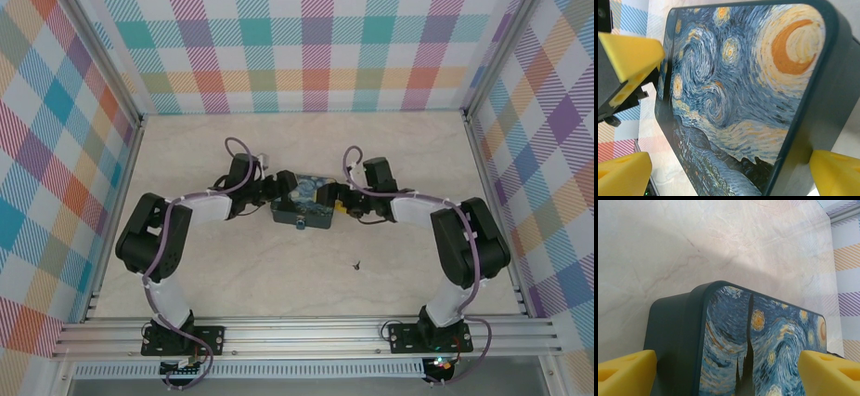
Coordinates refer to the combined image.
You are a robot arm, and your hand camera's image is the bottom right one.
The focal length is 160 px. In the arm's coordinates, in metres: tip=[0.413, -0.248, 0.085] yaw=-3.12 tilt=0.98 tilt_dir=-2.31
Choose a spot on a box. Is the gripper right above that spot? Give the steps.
Box: pixel (733, 335)
Where the gripper would land: (728, 359)
Offset right in the image ≈ -0.004 m
Offset up in the image ≈ 0.014 m
Image right, in the arm's axes = (cos(yaw), sin(yaw)) = (cos(-3.12), sin(-3.12)) = (-1.000, -0.022)
Image up, in the arm's axes = (-sin(yaw), cos(yaw)) = (0.022, -1.000)
Move = offset right × image right + offset up × image up = -0.004 × (-1.000, -0.022) + 0.014 × (0.022, -1.000) = (0.004, -0.014) m
Target = tip + move = (0.413, -0.248) + (0.004, -0.014) = (0.417, -0.262) m
Length of the move = √(0.004² + (-0.014)²) = 0.015 m
Lined up (within 0.02 m)? 0.015 < 0.02, so yes
